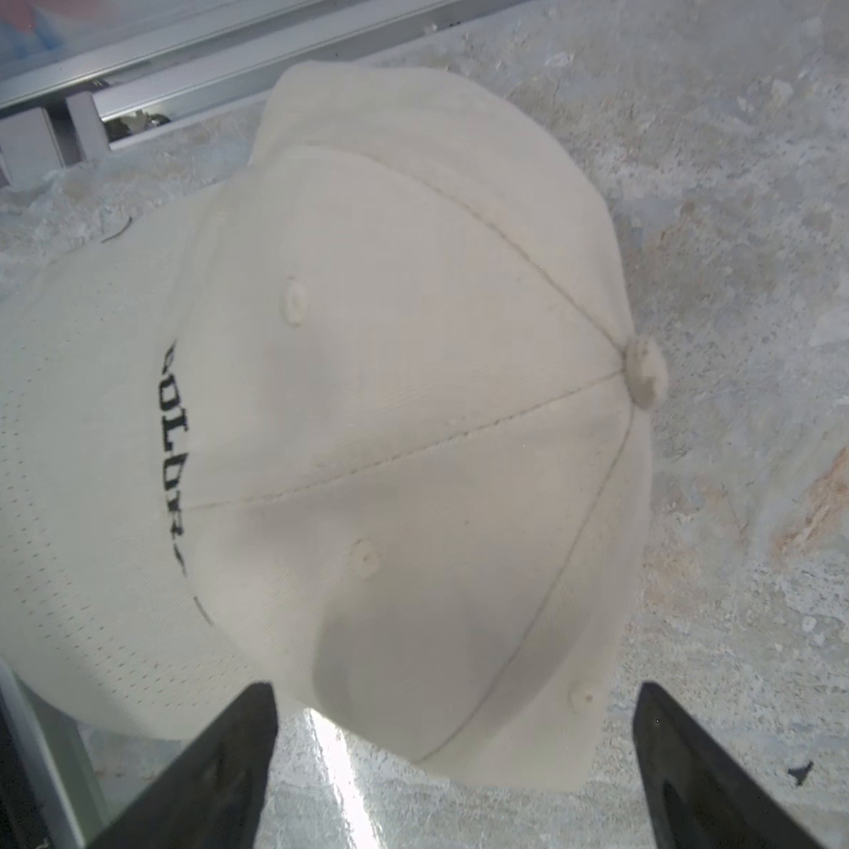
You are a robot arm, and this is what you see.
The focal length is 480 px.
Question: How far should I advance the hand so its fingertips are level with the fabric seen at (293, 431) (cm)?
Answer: 3.2 centimetres.

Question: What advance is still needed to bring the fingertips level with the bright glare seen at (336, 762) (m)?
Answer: 0.049 metres.

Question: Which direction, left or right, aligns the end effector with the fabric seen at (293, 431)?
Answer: Left.

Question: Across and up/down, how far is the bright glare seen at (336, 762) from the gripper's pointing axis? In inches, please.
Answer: Left 1.9 inches; down 4.1 inches.

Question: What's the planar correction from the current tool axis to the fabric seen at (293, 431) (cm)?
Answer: Left 3.6 centimetres; up 4.0 centimetres.

